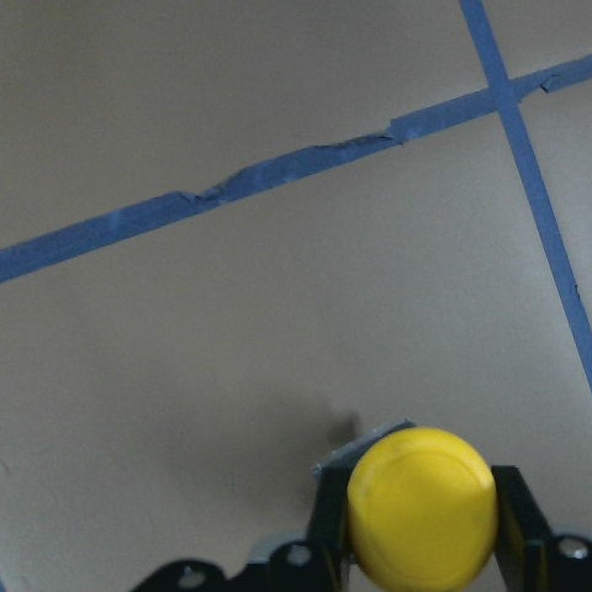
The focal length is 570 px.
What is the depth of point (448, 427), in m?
0.229
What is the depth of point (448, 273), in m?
0.228
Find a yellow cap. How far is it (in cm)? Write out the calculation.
Position in the image: (421, 492)
Edge pixels: (349, 509), (496, 509)
Apparent size = 496 - 349 = 147 px
True size ≈ 3.6 cm
Depth = focal length · true size / apparent size = 570 · 3.6 / 147 = 14.0 cm
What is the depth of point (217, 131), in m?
0.201
